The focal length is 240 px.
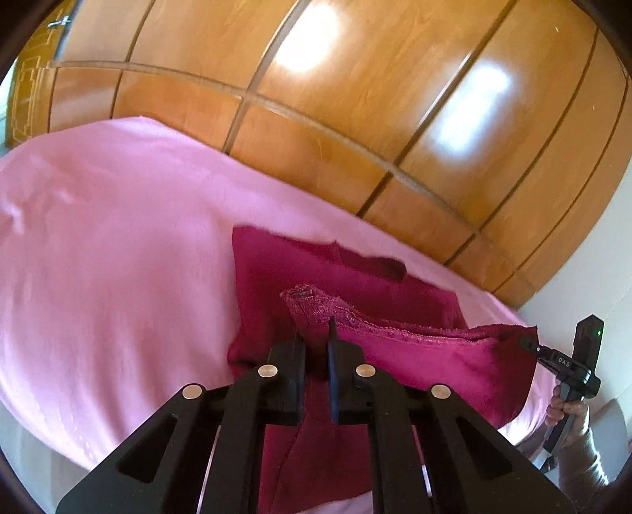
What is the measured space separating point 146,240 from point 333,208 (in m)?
0.411

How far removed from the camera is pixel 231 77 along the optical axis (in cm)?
38.8

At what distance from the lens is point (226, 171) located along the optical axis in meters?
0.435

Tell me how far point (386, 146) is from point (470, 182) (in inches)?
10.08

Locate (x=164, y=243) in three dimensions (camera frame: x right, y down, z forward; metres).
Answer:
(-0.187, -0.022, 0.249)

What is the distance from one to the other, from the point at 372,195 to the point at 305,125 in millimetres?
244

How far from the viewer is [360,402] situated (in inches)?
2.68

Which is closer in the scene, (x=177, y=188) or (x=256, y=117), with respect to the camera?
(x=177, y=188)

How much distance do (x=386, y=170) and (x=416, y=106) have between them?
180 mm

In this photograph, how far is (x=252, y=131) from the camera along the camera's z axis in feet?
1.582

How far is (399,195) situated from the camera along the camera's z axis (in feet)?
1.941

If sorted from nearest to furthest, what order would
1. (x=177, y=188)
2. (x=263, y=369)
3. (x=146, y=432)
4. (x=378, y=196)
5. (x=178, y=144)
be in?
(x=146, y=432) < (x=263, y=369) < (x=177, y=188) < (x=178, y=144) < (x=378, y=196)

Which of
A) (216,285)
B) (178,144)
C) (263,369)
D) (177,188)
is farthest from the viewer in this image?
(178,144)

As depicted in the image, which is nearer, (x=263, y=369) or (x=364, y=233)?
(x=263, y=369)

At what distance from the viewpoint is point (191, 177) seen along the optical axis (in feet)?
1.191

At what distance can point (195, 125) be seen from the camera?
455 millimetres

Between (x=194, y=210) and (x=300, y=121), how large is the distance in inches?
12.50

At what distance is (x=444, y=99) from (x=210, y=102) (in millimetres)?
531

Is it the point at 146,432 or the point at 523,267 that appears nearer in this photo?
the point at 146,432

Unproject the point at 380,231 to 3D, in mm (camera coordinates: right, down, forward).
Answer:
(157, -78, 605)

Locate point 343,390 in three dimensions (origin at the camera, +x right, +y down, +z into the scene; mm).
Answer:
(8, 44, 74)

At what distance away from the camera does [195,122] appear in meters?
0.449

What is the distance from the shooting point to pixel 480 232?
63.8 centimetres
